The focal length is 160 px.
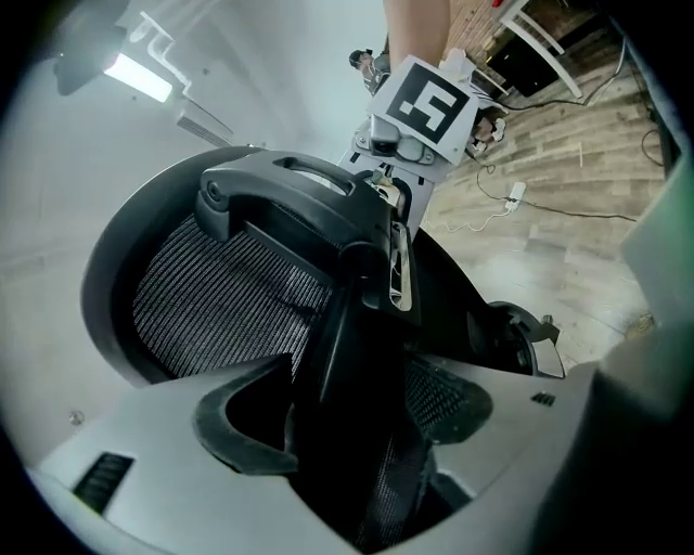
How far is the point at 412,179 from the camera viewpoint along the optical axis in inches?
6.45

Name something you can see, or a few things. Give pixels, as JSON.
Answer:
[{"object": "office chair", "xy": [239, 292]}]

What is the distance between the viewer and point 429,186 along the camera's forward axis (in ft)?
0.54

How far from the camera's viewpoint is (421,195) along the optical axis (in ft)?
0.56
